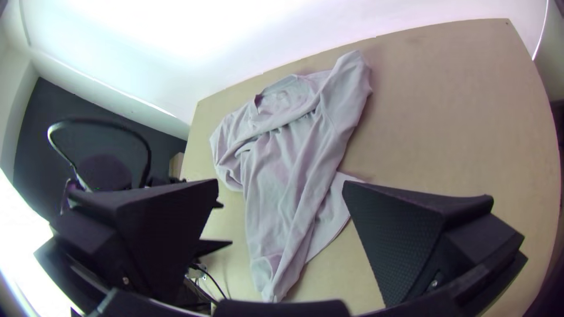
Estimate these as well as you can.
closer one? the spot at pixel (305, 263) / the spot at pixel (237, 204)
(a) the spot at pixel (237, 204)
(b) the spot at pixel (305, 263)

b

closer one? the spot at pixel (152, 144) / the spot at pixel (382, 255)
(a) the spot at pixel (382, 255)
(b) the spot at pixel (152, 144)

a

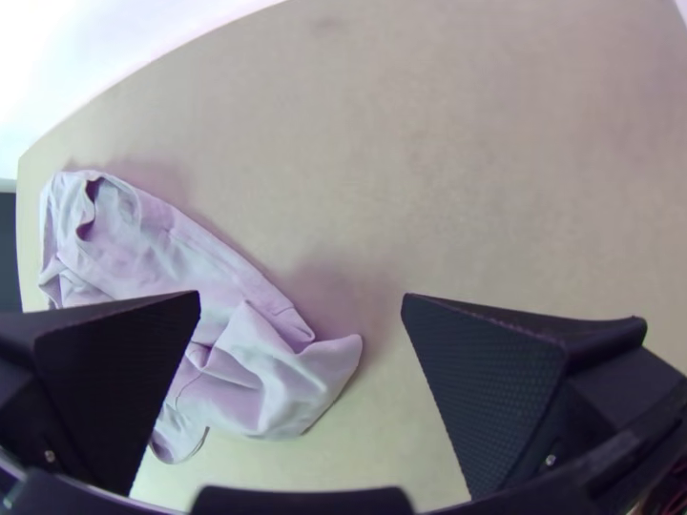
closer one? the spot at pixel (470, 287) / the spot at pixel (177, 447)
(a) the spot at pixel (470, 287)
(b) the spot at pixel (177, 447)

a

